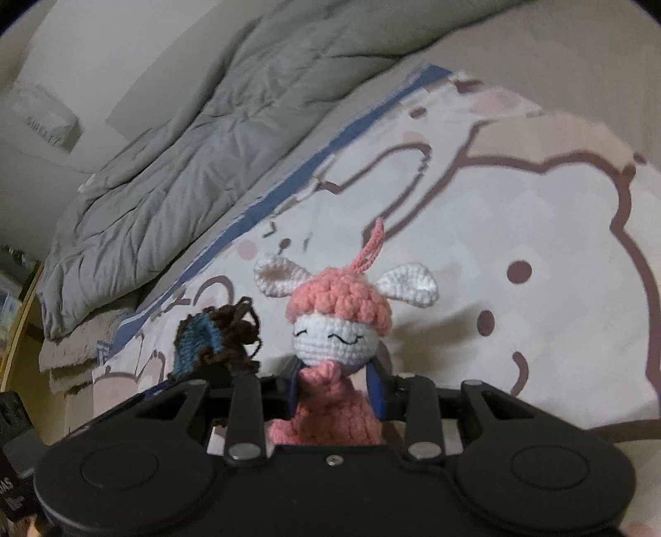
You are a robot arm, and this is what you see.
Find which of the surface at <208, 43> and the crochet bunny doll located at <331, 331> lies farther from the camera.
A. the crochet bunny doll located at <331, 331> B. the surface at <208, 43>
B.
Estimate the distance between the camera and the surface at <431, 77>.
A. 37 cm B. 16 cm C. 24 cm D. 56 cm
A.
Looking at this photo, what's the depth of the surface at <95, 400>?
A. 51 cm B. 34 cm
A.
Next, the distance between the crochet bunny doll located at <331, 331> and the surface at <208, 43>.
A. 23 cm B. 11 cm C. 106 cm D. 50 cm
C.
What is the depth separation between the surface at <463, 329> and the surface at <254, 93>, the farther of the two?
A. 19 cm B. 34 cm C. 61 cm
B.
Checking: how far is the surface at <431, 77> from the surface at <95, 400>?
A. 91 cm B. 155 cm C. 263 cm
A.
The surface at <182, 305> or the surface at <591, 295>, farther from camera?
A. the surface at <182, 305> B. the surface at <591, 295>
A.
